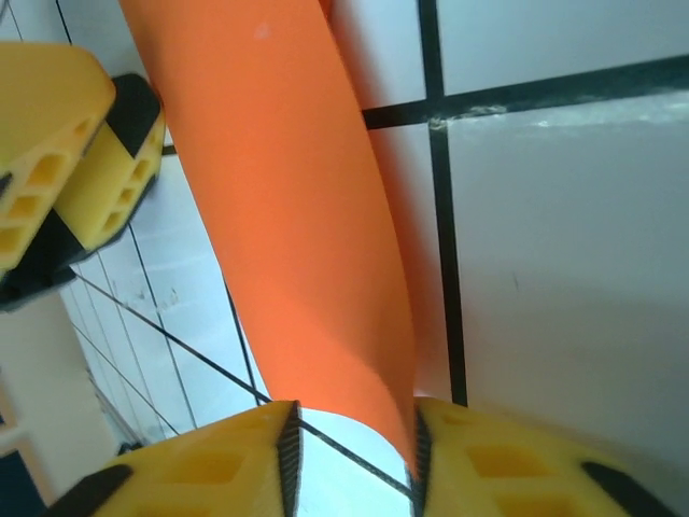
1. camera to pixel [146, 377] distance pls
13.0 inches
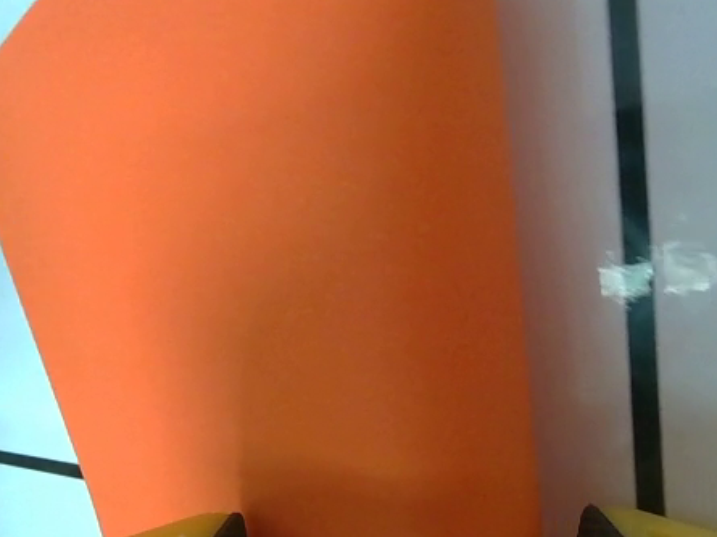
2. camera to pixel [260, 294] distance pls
3.8 inches
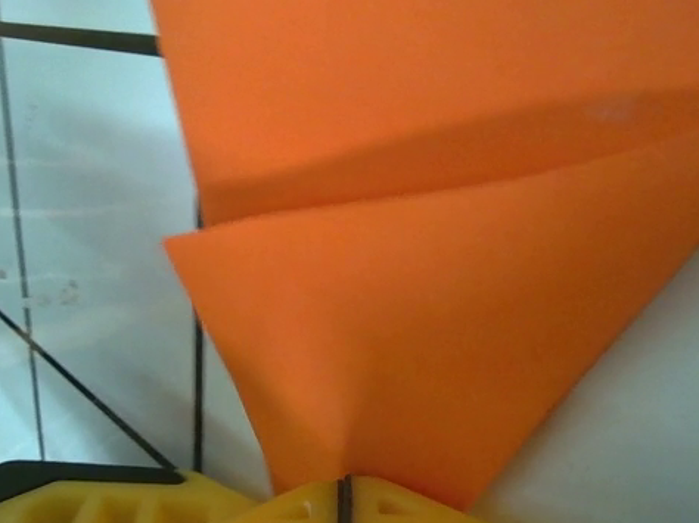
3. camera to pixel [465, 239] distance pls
2.7 inches
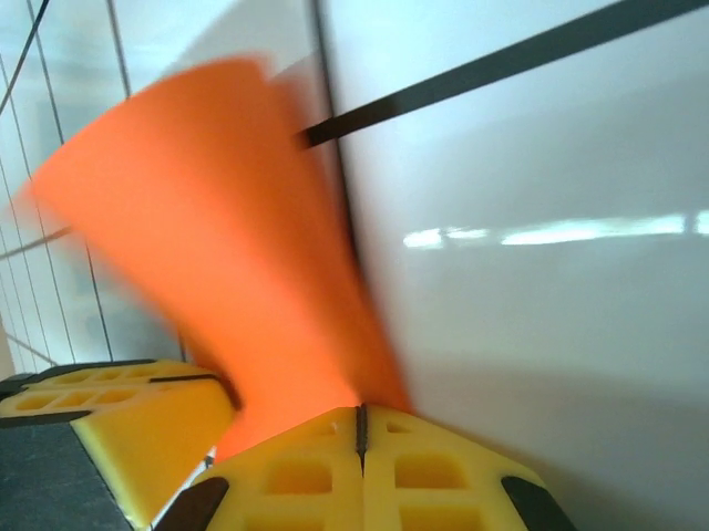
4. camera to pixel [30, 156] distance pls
11.1 inches
